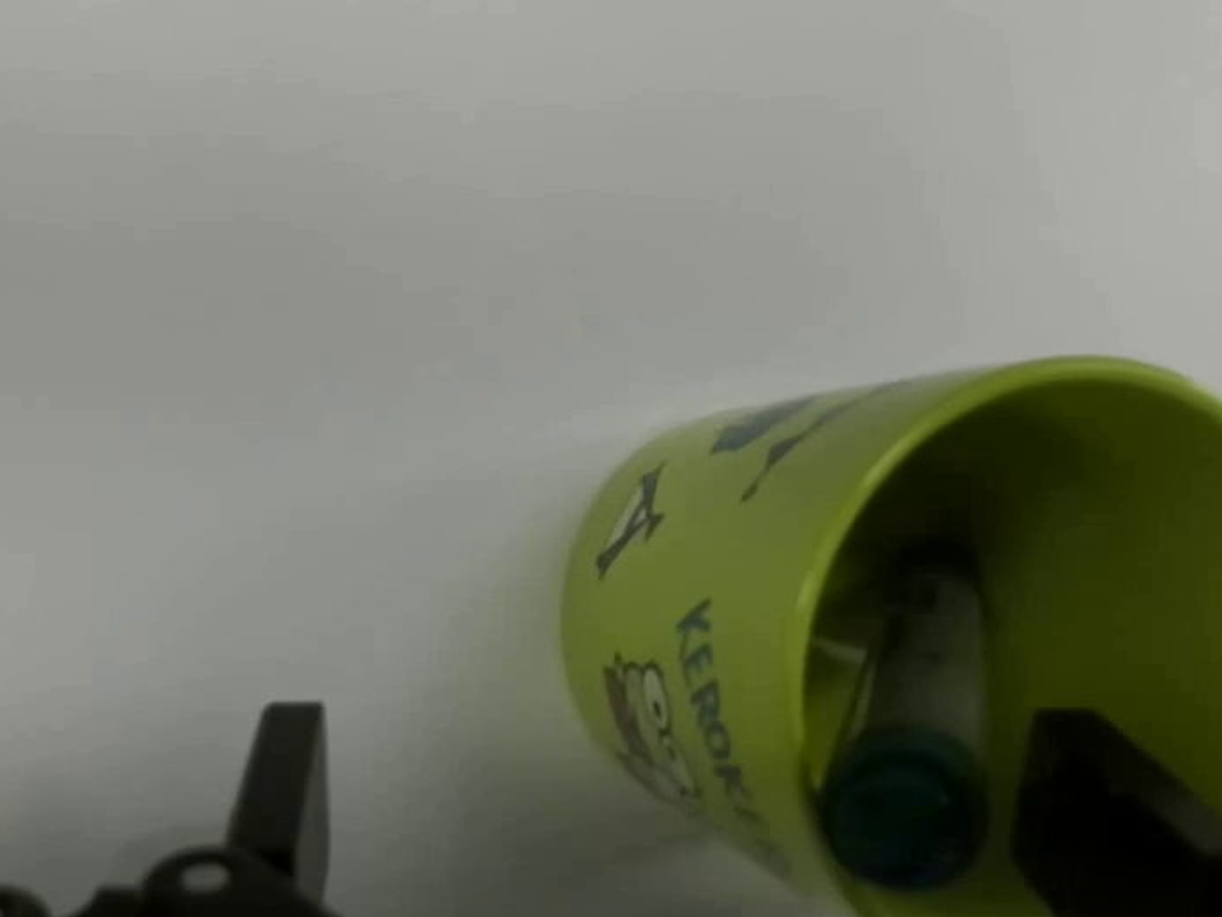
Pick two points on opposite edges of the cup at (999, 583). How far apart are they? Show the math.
Actual span ≈ 7.5 cm
Opposite edges: (802, 890), (1142, 364)
Apparent span = √((1142 - 802)² + (890 - 364)²) = 626 px
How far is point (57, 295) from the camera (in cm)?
22.2
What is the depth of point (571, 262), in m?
0.241
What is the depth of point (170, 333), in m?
0.227
